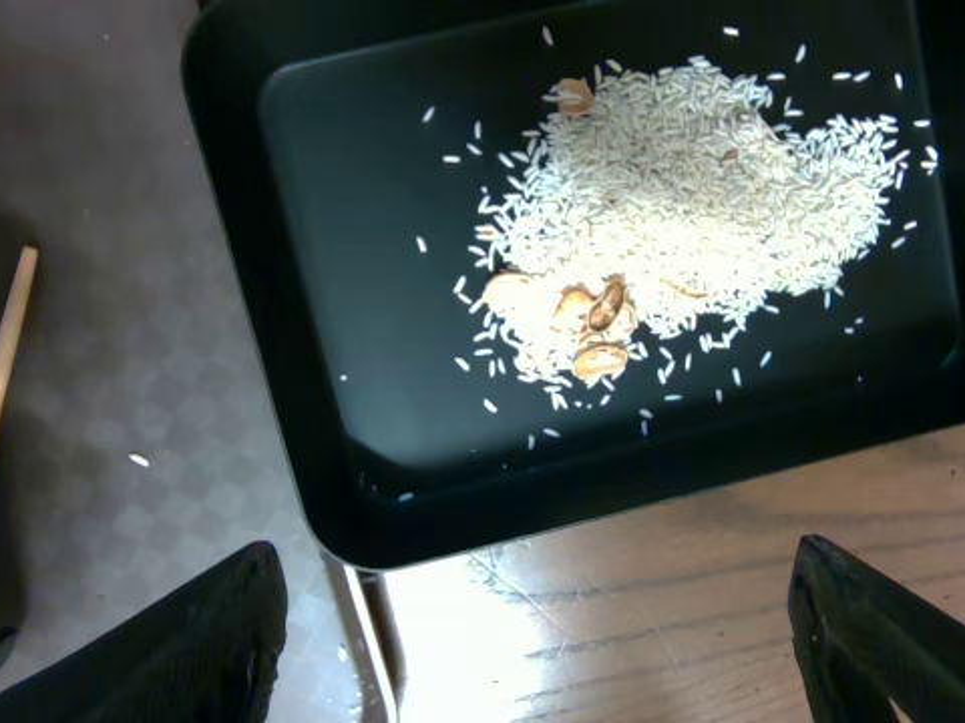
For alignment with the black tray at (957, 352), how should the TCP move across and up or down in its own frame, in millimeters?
Right: 177 millimeters, down: 37 millimeters
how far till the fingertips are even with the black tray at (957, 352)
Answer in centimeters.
Approx. 17.2 centimeters
